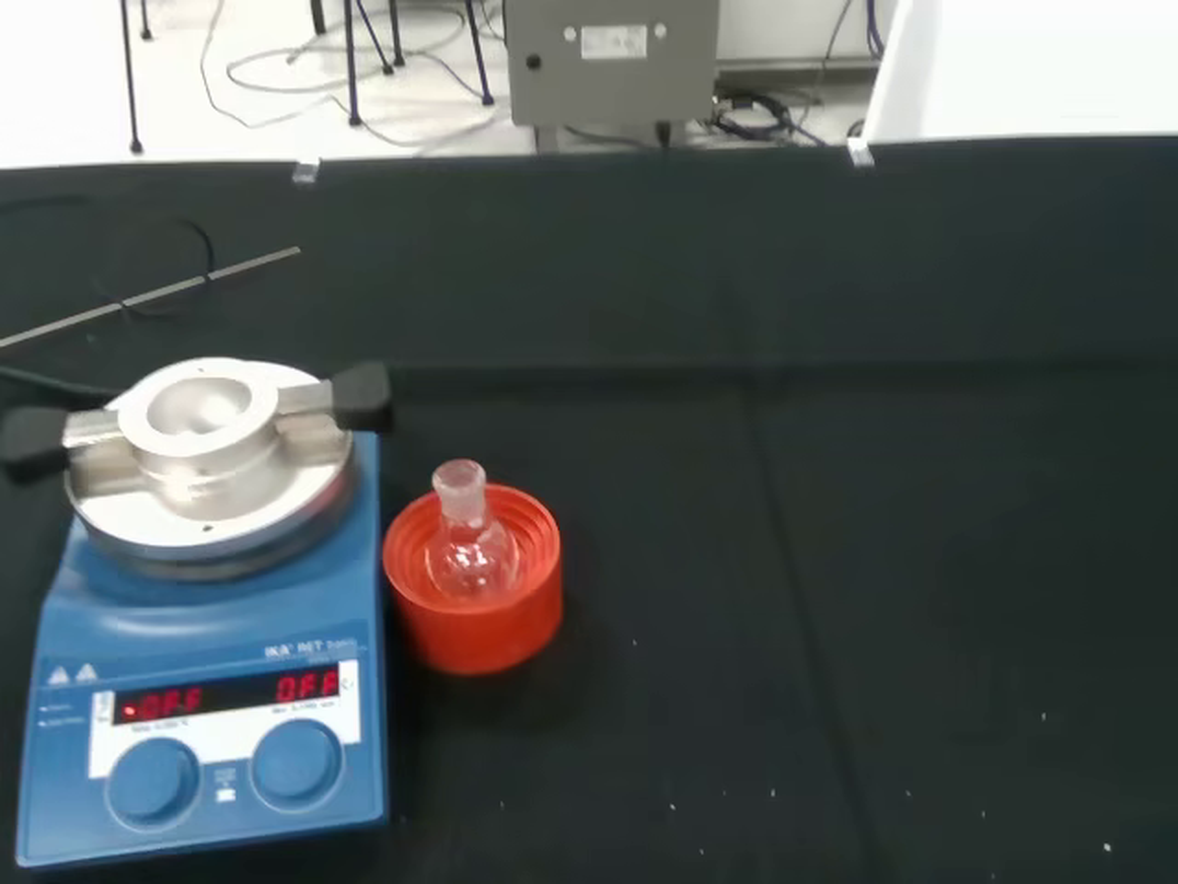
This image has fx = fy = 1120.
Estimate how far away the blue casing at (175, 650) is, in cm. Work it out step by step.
Real size ≈ 15.9 cm
Endpoints: (37, 654), (381, 645)
Apparent size = sqrt((381 - 37)^2 + (654 - 645)^2) = 344 px
Distance = focal length * real size / apparent size = 1120 * 15.9 / 344 = 51.8 cm
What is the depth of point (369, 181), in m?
0.98
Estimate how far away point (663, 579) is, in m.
0.64
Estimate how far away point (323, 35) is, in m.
2.93
